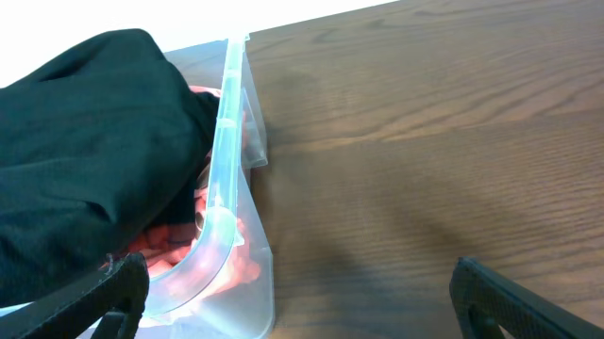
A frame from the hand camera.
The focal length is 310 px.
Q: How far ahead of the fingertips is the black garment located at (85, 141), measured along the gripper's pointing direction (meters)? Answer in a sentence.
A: Looking down the gripper's axis, the fingertips are behind the black garment located at (85, 141) by 0.087 meters.
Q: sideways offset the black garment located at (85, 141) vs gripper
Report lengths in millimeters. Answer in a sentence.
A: The lateral offset of the black garment located at (85, 141) from the gripper fingertips is 120 millimeters to the left.
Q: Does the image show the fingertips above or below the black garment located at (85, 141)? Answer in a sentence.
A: In the image, the fingertips are below the black garment located at (85, 141).
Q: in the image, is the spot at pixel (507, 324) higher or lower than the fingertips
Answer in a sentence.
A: In the image, the spot at pixel (507, 324) appears lower than the fingertips.
